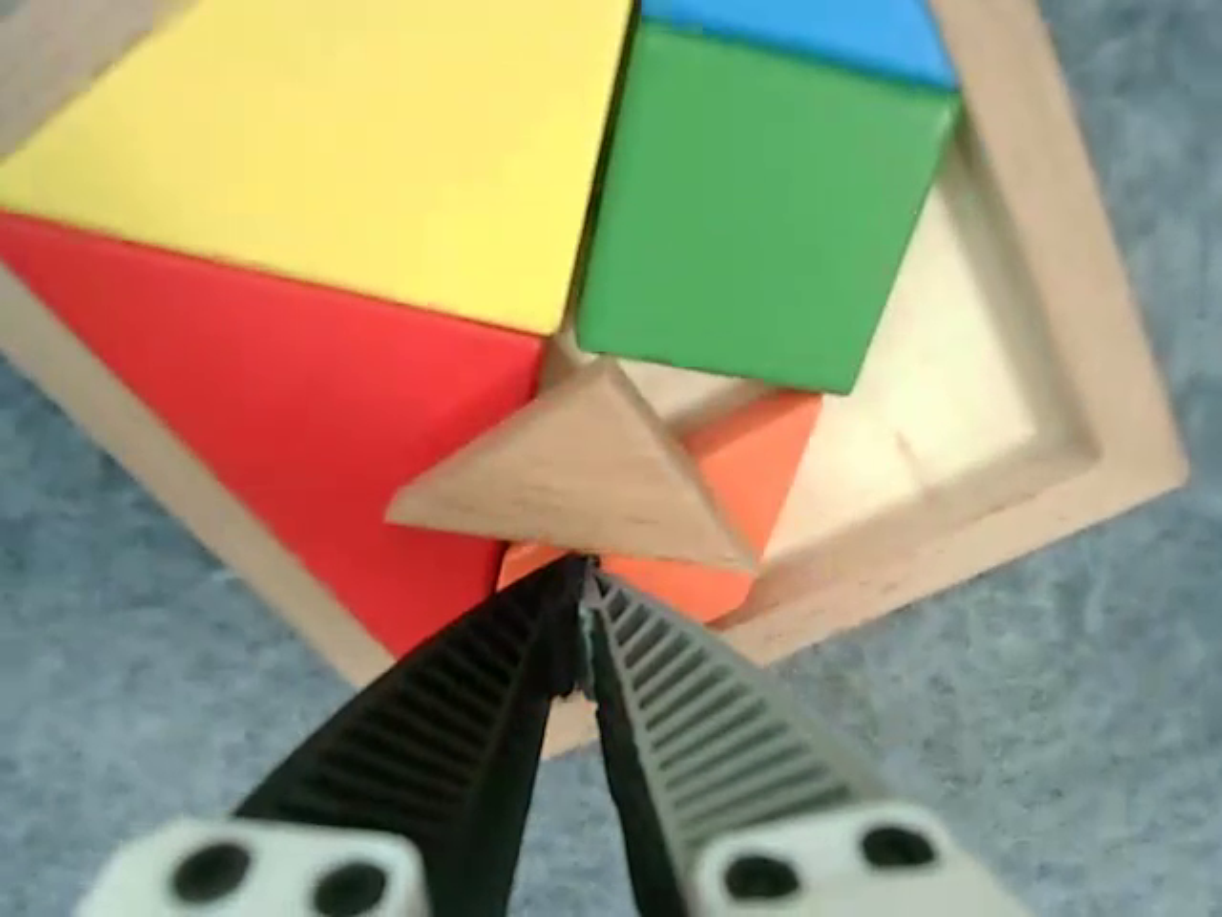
<question>If this photo were rotated 90 degrees clockwise, would the green square be below or above the plain wooden triangle at pixel (583, 472)?</question>
<answer>Below.</answer>
<question>If you removed whichever of the plain wooden triangle at pixel (583, 472) or the green square is further left in the image, which would remain?</question>
<answer>The green square.</answer>
<question>Scanning sideways across the image, starting from which edge, right or left, would the red triangle at pixel (316, 396) turn up later?</question>
<answer>Right.</answer>
<question>If this photo were flipped upside down, would the plain wooden triangle at pixel (583, 472) appear below the green square?</question>
<answer>No.</answer>
